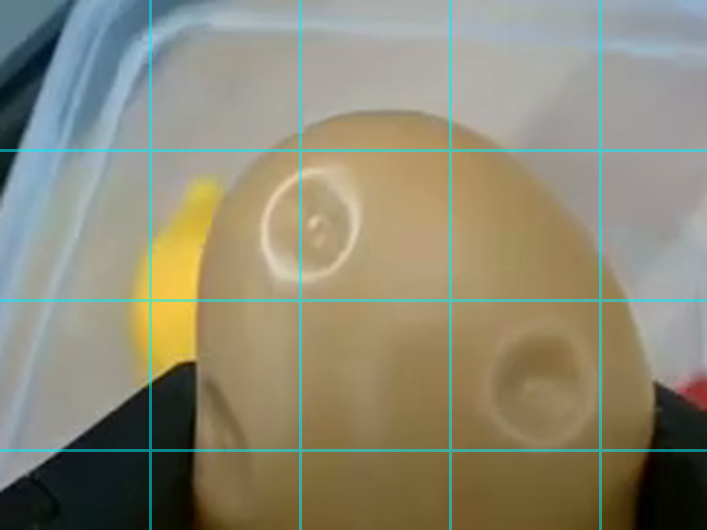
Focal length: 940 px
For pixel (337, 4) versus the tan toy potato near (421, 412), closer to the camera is the tan toy potato near (421, 412).
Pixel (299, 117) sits 25.4 cm from the camera.
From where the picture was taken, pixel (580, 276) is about 8.2 cm away.
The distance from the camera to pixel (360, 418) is 7.4 cm.
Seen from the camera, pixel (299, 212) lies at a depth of 8.0 cm.
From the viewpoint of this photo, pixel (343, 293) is 7.6 cm away.
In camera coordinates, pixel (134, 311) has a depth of 19.5 cm.
